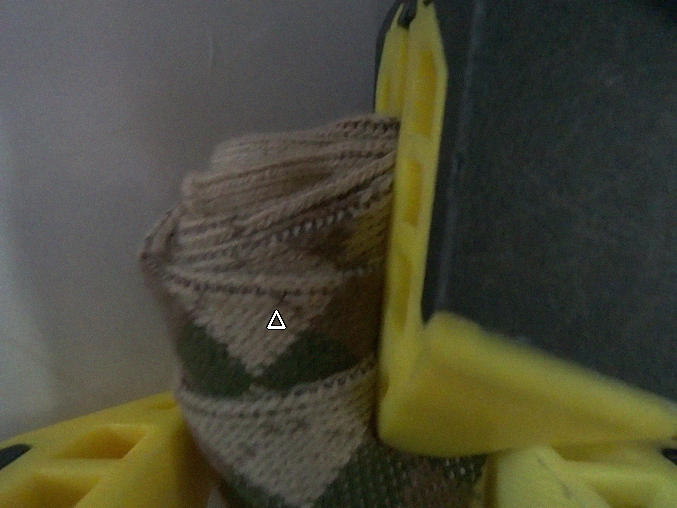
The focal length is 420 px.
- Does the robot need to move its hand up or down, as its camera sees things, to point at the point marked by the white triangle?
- Up
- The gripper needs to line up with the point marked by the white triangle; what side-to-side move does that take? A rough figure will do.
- Left by 1 cm
